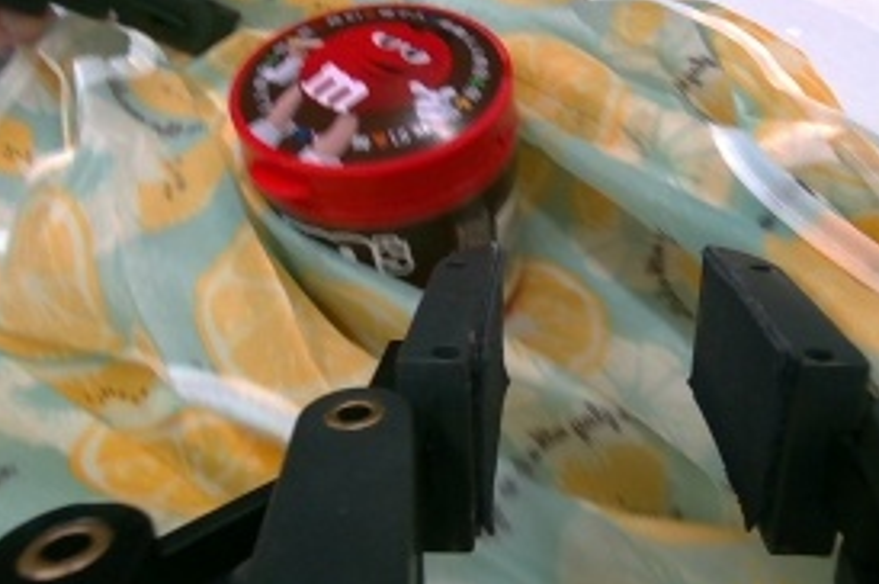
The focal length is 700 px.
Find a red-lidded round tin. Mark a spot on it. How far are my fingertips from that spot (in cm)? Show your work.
Where the fingertips would meet: pixel (595, 332), depth ~ 11.2 cm
Red-lidded round tin: pixel (373, 117), depth ~ 14.8 cm
Forward = object depth - fingertip depth = 14.8 - 11.2 = 3.6 cm
Right of the fingertips ~ -4.4 cm
Down from the fingertips ~ -4.3 cm
Distance = sqrt(forward**2 + right**2 + down**2) = sqrt(3.6**2 + (-4.4)**2 + (-4.3)**2) = 7.1 cm
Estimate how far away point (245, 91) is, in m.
0.153
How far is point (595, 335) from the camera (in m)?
0.201
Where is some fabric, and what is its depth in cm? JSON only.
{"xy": [162, 322], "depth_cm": 17.0}
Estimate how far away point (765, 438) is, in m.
0.081
